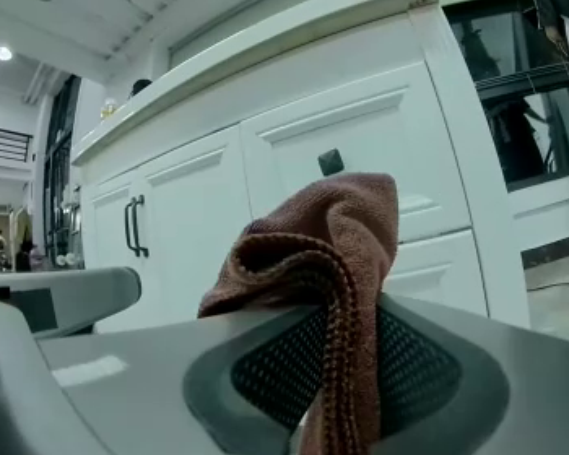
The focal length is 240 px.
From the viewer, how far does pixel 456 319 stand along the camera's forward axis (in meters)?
0.07

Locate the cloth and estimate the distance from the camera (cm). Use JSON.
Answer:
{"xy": [321, 239], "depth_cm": 10.6}

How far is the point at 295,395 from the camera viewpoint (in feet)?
0.29

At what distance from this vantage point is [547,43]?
24.67 inches

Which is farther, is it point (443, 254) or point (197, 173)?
point (197, 173)

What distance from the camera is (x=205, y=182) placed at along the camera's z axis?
42.3cm

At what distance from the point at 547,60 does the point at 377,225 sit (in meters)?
1.82

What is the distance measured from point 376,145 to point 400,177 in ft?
0.17

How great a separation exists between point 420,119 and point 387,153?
0.197 ft

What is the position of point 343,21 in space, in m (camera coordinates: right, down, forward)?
(0.067, -0.288, 0.263)

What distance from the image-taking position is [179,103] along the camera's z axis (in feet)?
1.46

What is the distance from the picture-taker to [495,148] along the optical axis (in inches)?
7.97

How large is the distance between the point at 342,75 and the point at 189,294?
1.479 ft

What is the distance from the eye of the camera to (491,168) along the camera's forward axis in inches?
8.21

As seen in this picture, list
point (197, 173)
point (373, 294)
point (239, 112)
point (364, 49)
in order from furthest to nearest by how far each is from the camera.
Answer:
point (197, 173)
point (239, 112)
point (364, 49)
point (373, 294)

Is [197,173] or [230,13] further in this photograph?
[230,13]

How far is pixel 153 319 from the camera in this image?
537 millimetres

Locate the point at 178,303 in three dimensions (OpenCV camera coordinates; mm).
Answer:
(-207, 147, 487)
